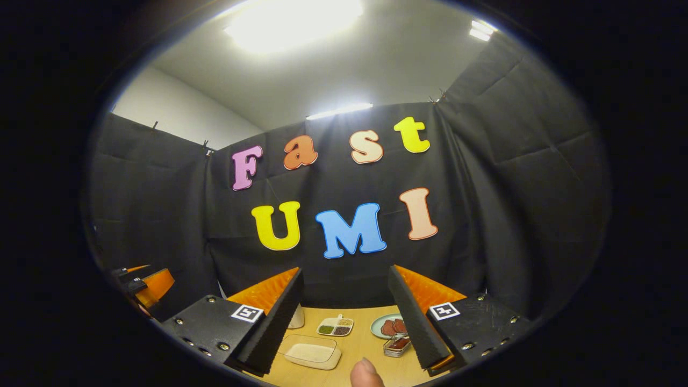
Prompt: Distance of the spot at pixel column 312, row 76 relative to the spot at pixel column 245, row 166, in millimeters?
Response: About 1798 mm

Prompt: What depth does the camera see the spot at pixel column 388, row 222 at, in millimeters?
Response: About 891 mm

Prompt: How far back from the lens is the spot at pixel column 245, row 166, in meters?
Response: About 1.012 m

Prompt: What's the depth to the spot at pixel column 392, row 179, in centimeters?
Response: About 93.7 cm

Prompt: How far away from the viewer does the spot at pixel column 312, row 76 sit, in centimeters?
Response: About 177.0 cm

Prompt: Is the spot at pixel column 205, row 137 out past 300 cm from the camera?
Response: No

